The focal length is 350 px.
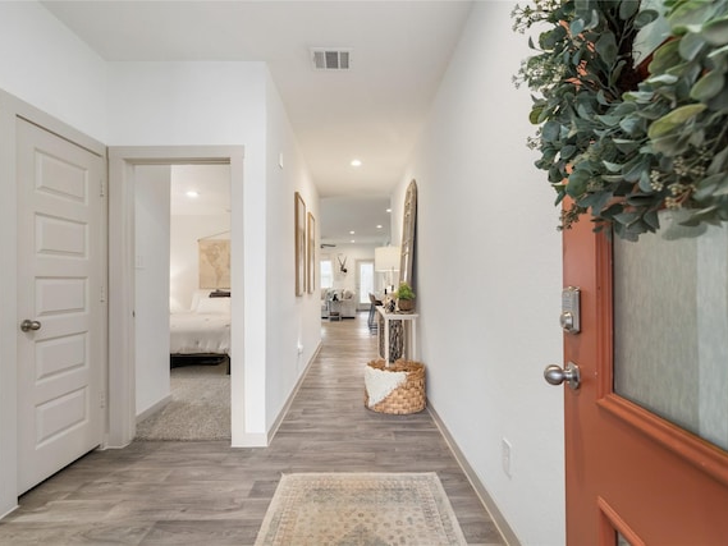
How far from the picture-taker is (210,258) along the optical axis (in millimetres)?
6689

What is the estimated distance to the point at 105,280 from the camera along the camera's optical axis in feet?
7.68

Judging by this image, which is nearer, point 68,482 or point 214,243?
point 68,482

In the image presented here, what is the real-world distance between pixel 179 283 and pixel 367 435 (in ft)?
18.6

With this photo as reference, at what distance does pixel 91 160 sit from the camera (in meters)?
2.24

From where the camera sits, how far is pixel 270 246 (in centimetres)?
255

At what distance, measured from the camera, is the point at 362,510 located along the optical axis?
168 cm

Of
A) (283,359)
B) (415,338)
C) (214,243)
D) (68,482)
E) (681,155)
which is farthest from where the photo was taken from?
(214,243)

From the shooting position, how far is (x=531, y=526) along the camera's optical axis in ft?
4.31

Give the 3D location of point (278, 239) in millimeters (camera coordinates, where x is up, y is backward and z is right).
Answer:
(273, -2848, -706)

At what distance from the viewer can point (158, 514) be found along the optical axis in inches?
65.5

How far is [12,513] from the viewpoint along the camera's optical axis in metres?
1.65

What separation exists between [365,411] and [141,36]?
3122 millimetres

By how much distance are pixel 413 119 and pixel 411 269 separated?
1.48 metres

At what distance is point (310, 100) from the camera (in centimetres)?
294

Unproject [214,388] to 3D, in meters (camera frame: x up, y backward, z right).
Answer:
(-1.21, -3.63, -1.58)

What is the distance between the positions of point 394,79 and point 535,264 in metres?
2.01

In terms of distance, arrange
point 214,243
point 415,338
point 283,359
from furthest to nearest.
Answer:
point 214,243
point 415,338
point 283,359

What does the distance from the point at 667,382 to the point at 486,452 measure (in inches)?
52.6

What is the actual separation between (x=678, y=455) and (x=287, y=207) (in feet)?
10.1

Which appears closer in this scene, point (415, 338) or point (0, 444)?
point (0, 444)

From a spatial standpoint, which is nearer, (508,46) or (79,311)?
(508,46)

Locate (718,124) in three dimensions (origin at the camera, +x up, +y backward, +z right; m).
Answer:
(0.15, -0.36, 0.36)
